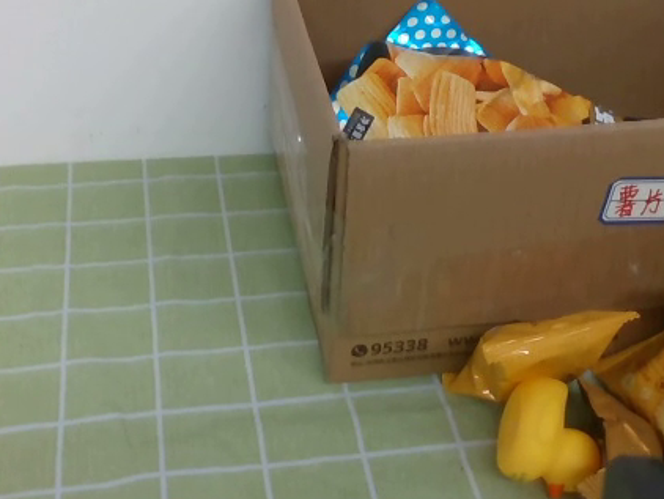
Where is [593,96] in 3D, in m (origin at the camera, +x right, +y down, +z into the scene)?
(0.176, -0.103, 0.653)

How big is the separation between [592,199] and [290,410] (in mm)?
180

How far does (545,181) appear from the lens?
16.67 inches

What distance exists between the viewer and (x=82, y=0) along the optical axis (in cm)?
57.5

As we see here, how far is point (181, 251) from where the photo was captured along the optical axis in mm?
578

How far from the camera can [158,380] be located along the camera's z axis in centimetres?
49.5

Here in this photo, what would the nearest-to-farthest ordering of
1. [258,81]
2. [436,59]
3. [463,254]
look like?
[463,254] → [436,59] → [258,81]

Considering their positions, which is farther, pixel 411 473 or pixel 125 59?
pixel 125 59

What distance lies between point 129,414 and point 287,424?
79 millimetres

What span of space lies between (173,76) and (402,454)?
294mm

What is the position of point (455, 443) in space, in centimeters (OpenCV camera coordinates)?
(6.1, 9.7, 47.3)

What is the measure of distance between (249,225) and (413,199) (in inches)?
8.11

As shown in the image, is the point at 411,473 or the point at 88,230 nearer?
the point at 411,473

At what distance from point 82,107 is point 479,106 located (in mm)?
254

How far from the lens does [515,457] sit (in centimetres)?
44.4

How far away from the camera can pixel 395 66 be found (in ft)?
1.848

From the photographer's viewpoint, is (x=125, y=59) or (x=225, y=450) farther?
(x=125, y=59)

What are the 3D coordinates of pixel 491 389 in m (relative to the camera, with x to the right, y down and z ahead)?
(0.080, 0.070, 0.477)

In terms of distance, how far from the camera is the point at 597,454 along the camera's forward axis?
442 mm

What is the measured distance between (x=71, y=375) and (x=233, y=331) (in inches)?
3.56

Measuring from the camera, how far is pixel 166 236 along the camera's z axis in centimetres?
58.8

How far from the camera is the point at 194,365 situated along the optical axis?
50.3 cm

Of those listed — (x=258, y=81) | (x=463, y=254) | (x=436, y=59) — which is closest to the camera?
(x=463, y=254)
